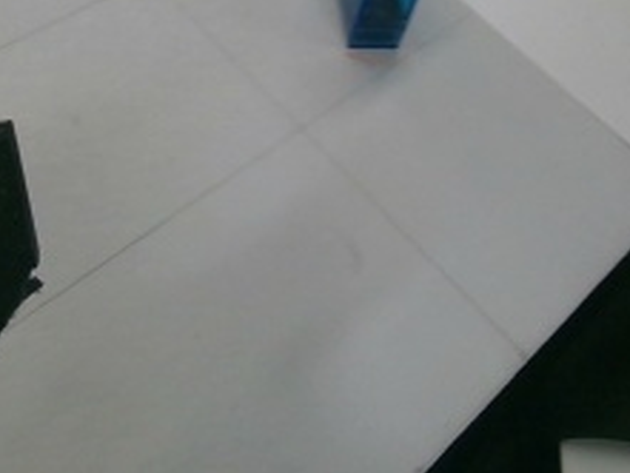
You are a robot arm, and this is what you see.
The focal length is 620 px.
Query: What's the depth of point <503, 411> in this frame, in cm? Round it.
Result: The camera is separated from point <503, 411> by 21 centimeters.
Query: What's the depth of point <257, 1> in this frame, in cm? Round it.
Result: The camera is separated from point <257, 1> by 24 centimeters.
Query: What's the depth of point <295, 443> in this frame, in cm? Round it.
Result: The camera is separated from point <295, 443> by 18 centimeters.
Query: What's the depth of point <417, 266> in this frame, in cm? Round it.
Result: The camera is separated from point <417, 266> by 21 centimeters.
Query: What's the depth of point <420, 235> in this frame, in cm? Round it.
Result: The camera is separated from point <420, 235> by 21 centimeters.
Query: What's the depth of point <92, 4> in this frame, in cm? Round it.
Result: The camera is separated from point <92, 4> by 23 centimeters.
